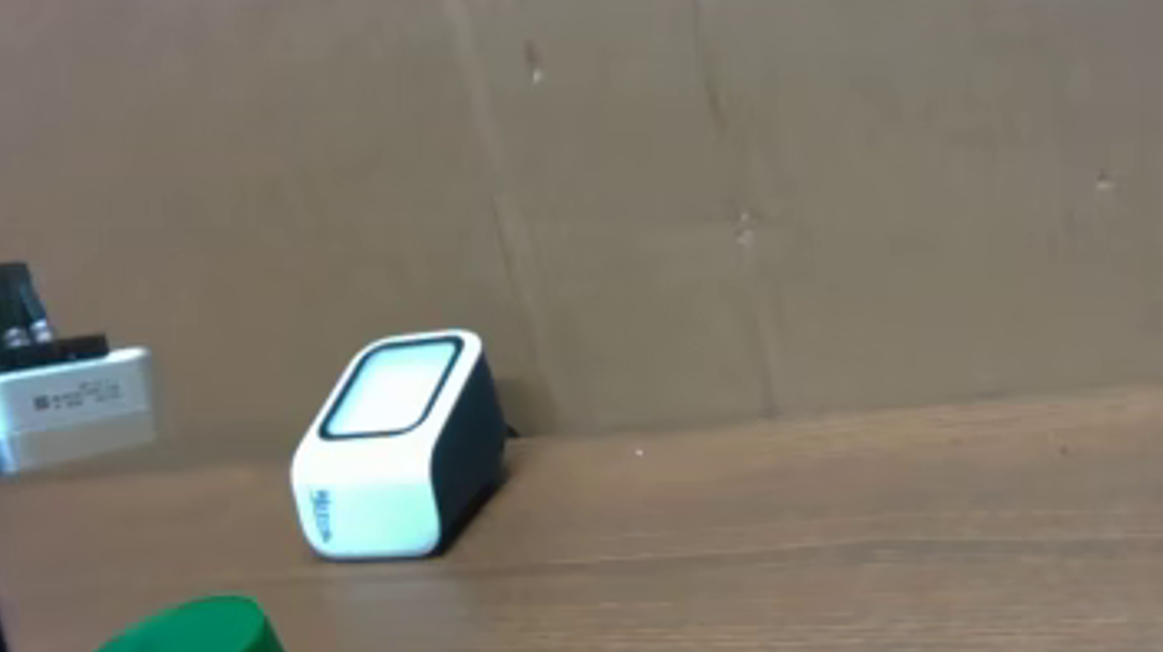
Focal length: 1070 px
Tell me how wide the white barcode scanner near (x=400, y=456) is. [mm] 117
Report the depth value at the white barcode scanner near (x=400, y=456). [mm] 563
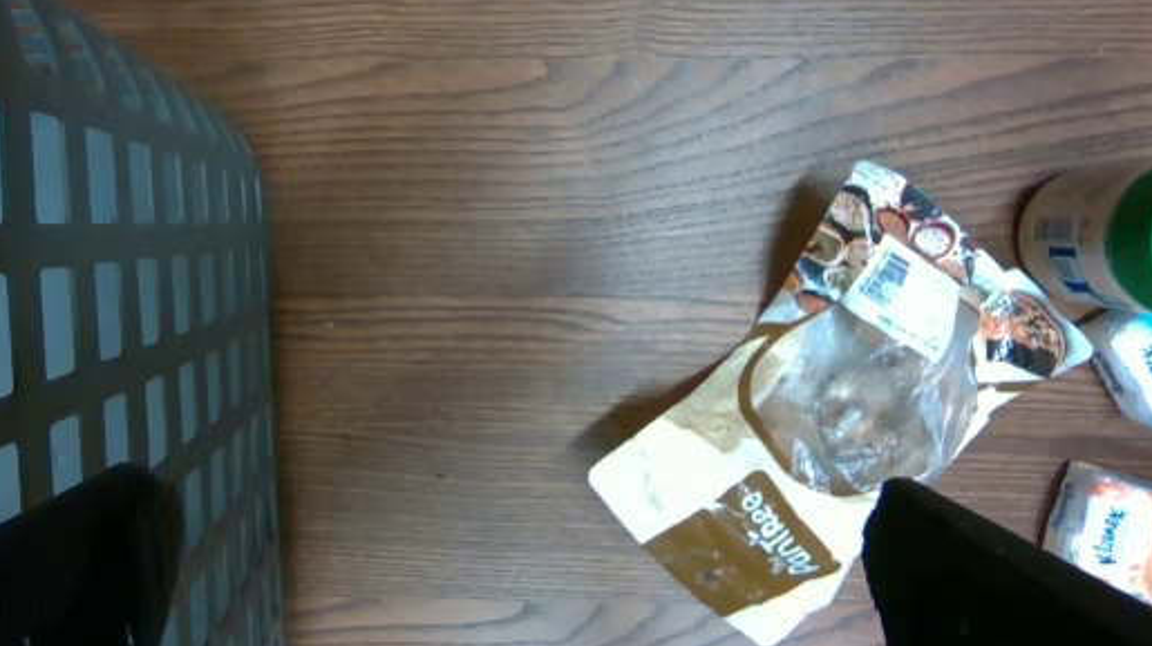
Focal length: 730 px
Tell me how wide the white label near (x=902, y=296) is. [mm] 49
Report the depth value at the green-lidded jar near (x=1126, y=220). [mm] 293
